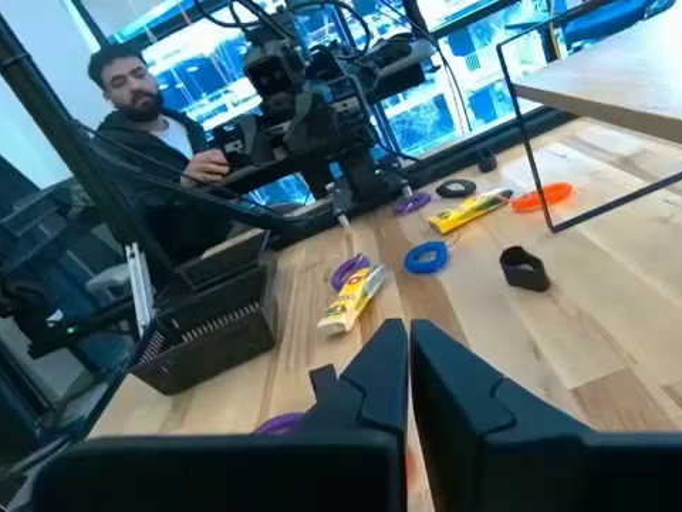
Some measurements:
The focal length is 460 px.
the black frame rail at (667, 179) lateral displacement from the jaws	right: 0.270m
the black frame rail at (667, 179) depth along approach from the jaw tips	0.337m
